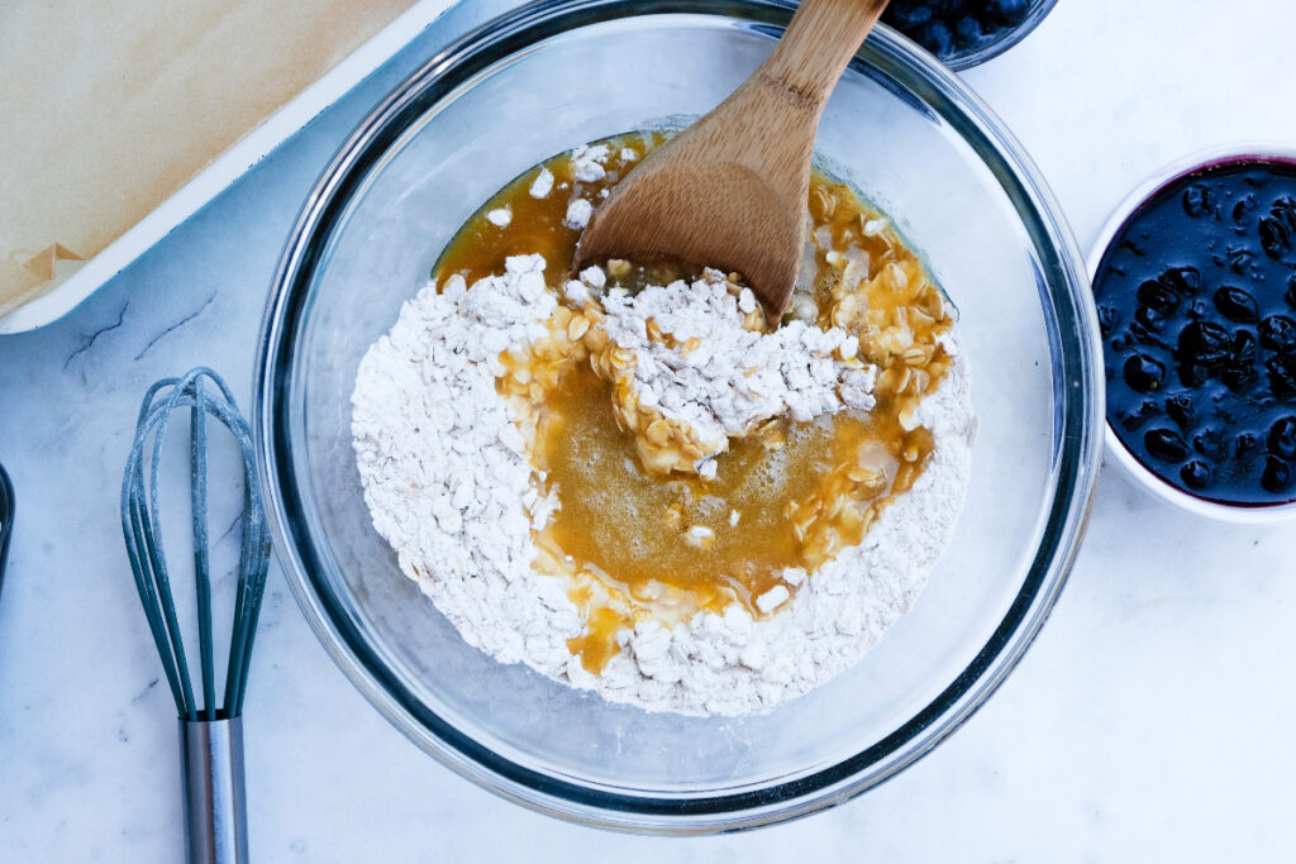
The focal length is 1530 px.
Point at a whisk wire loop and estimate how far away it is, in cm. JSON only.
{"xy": [153, 553], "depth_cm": 50.8}
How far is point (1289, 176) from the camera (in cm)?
50.2
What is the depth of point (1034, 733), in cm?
53.1
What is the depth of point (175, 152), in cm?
53.0
